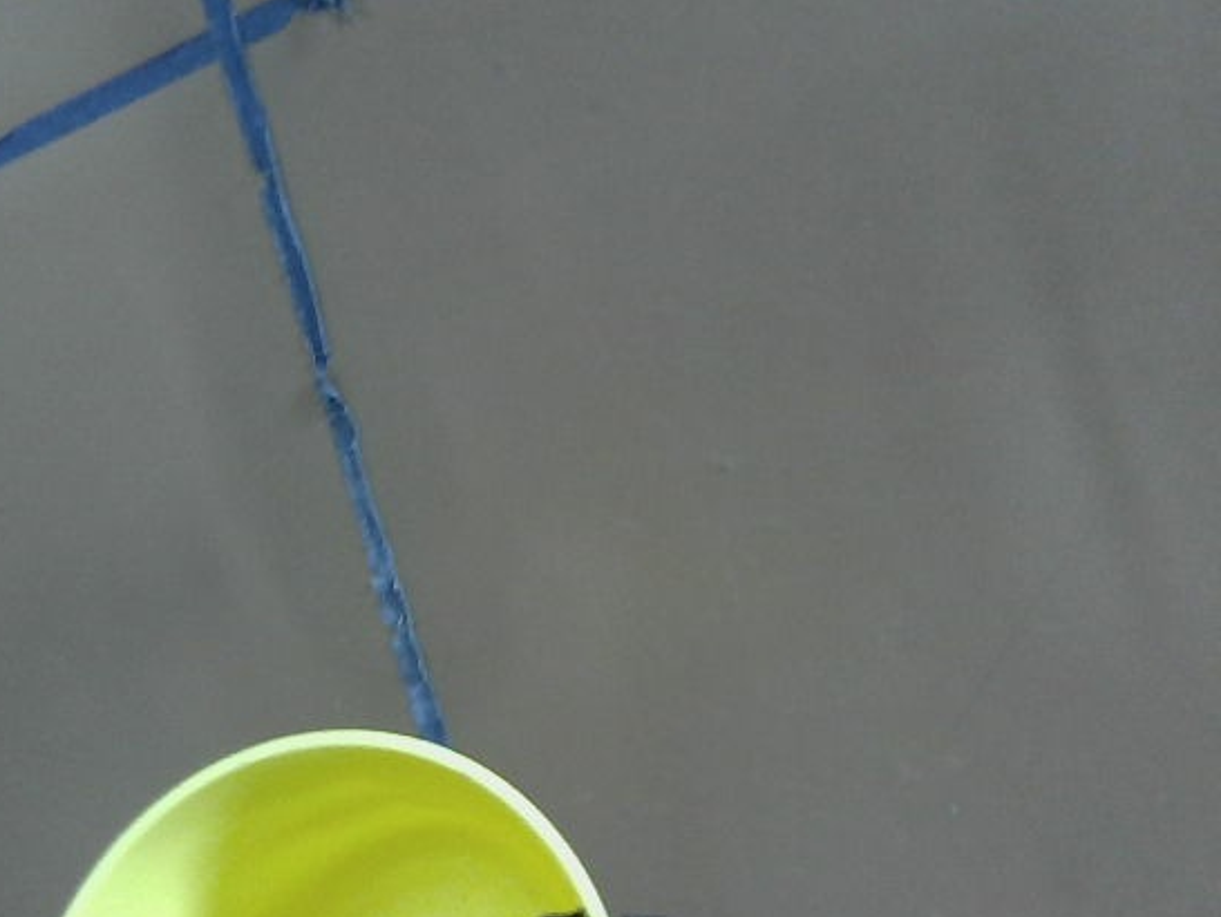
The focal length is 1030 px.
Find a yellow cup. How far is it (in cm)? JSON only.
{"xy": [343, 846], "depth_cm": 19.6}
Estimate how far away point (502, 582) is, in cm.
30.5
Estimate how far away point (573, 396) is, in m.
0.292
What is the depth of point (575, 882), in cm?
16.3
